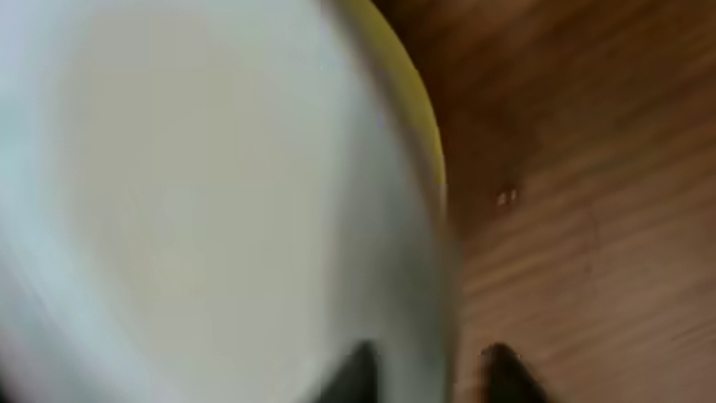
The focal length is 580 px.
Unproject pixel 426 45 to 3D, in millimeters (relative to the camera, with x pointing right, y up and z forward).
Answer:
(23, 52, 188)

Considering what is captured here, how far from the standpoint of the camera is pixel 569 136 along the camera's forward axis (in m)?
0.189

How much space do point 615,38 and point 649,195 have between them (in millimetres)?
57

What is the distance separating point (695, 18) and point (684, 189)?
0.058m

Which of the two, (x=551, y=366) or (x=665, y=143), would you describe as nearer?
(x=665, y=143)

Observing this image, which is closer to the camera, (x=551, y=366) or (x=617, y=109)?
(x=617, y=109)

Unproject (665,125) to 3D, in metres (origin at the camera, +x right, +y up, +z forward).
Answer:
(0.102, 0.025, 0.180)

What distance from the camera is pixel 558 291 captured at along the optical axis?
0.701 feet

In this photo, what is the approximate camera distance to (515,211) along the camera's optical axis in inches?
8.05

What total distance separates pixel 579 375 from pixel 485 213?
0.080 meters

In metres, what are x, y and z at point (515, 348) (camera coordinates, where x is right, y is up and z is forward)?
(0.063, -0.058, 0.228)

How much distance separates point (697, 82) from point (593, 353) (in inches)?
4.35

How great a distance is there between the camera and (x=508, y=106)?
0.623ft

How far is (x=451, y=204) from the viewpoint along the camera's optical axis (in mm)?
210

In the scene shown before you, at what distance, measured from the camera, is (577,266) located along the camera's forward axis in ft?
0.682

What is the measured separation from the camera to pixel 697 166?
18.3cm

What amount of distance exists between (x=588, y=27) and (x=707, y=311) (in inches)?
4.56

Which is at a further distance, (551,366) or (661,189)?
(551,366)

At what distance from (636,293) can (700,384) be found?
4.9 centimetres

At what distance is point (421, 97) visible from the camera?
194 mm

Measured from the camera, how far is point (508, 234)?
209 millimetres
